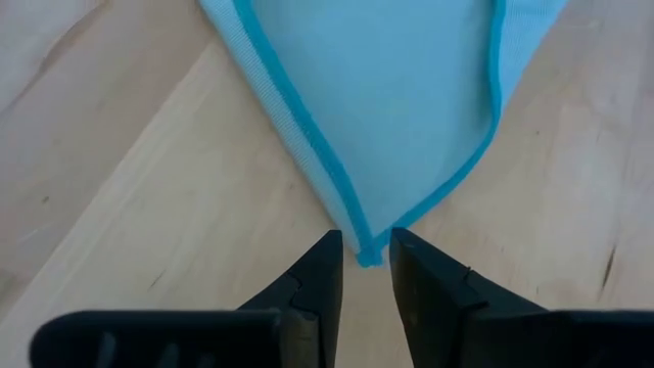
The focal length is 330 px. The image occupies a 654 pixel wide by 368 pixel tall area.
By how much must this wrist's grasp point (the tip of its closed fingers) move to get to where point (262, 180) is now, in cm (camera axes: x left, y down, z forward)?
(4.1, -2.2, 4.0)

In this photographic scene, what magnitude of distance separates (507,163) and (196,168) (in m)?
0.162

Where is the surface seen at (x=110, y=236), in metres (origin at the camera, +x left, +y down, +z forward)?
(0.087, 0.020, 0.130)

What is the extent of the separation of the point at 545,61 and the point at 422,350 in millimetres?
218

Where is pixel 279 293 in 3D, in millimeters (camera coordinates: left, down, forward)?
(10, 20, 63)

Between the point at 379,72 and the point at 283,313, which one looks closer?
the point at 283,313

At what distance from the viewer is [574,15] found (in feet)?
0.749

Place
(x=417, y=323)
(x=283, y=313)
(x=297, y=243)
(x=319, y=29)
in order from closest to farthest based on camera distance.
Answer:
(x=283, y=313) → (x=417, y=323) → (x=297, y=243) → (x=319, y=29)

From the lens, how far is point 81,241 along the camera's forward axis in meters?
0.128

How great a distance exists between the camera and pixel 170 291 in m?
0.131

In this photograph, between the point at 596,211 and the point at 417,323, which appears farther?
the point at 596,211

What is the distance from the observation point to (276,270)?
142 mm

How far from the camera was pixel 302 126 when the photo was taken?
0.148 metres

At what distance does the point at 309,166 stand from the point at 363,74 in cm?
6.2

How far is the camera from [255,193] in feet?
0.485

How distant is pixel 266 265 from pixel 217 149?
0.183 ft

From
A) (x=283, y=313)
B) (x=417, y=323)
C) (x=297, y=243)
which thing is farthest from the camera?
(x=297, y=243)

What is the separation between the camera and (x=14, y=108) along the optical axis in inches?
5.24

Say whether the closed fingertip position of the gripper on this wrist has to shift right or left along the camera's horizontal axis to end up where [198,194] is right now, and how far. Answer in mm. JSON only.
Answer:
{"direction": "left", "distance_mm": 67}

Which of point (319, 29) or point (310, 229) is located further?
point (319, 29)

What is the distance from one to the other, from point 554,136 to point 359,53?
12.7cm

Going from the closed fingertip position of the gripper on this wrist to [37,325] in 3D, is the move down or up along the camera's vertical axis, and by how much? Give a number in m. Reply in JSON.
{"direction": "down", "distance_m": 0.031}

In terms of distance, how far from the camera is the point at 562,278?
0.569 feet

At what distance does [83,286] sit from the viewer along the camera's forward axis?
0.408 feet

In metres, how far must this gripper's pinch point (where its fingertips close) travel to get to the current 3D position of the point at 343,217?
0.035

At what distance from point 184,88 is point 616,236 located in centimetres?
24.6

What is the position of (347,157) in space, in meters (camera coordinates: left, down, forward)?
(-0.009, -0.014, 0.160)
